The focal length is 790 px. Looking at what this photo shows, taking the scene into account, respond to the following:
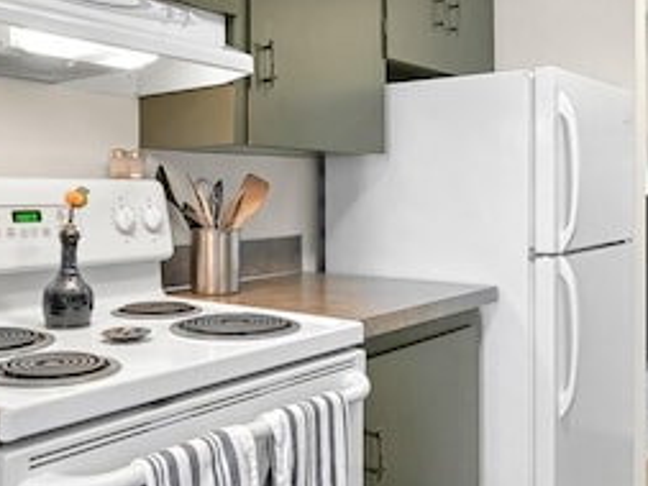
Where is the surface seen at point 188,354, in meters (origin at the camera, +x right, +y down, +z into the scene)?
(-0.22, 0.18, 1.27)

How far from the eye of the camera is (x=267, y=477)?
1322 millimetres

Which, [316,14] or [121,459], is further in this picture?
[316,14]

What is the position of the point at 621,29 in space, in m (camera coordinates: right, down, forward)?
(1.01, -0.73, 2.68)

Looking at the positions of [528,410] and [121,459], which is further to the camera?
[528,410]

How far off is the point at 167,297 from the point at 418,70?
1.20m

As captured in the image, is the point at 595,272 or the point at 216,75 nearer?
the point at 216,75

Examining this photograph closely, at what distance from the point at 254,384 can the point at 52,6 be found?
77cm

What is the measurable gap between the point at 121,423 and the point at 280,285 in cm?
115

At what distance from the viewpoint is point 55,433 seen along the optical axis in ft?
3.30

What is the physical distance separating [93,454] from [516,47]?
2367mm

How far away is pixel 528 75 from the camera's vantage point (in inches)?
81.1

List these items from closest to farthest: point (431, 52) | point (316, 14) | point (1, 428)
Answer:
1. point (1, 428)
2. point (316, 14)
3. point (431, 52)

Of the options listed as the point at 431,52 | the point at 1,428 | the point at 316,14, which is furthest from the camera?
the point at 431,52

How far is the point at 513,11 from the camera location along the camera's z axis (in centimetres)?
293

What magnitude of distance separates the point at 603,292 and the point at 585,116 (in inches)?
21.6

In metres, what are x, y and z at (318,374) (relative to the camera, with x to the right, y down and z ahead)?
(-0.01, 0.24, 1.47)

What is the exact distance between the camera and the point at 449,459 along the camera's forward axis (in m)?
2.03

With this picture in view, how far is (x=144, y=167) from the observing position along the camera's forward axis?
6.63ft

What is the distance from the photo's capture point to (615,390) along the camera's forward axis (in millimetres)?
2548

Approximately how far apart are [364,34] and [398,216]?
0.54 metres

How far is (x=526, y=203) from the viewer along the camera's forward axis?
6.82ft

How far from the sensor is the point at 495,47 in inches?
117
